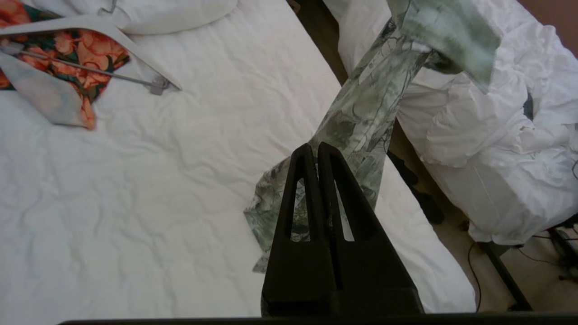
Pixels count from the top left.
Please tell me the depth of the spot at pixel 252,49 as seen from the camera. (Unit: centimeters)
93 cm
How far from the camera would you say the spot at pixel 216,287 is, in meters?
0.58 m
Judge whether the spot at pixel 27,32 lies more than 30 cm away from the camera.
Yes
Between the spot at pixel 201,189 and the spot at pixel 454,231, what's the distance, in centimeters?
137 cm
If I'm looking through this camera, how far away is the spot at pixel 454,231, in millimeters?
1503 mm
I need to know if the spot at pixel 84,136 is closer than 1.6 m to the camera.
Yes
